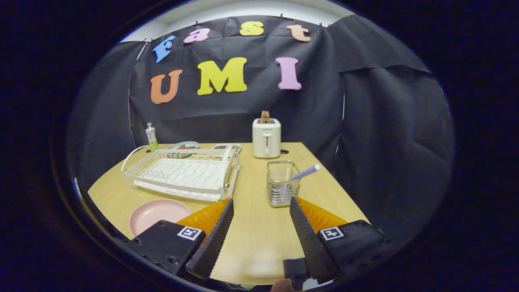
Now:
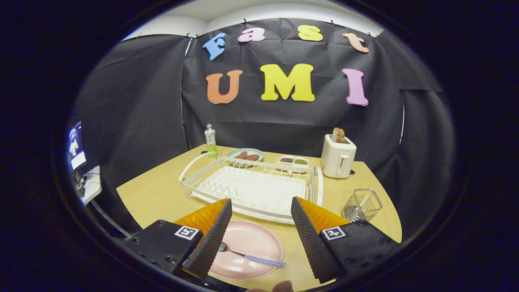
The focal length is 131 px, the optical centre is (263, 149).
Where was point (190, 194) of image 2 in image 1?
[133, 183]
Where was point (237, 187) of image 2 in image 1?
[171, 173]
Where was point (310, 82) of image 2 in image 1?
[242, 74]
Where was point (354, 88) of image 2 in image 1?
[286, 74]
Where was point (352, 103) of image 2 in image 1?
[284, 88]
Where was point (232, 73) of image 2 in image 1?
[173, 73]
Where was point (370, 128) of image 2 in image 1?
[308, 111]
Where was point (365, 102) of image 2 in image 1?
[297, 86]
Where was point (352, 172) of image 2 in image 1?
[284, 151]
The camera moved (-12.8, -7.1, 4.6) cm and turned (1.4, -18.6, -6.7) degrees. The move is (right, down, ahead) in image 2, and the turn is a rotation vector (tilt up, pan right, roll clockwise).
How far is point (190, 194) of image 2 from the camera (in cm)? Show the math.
Match in image 1: (133, 183)
Lens distortion: too large to triangulate
Depth ≈ 38.5 cm
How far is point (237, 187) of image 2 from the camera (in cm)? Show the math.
Match in image 1: (171, 173)
Lens distortion: too large to triangulate
Depth ≈ 44.4 cm
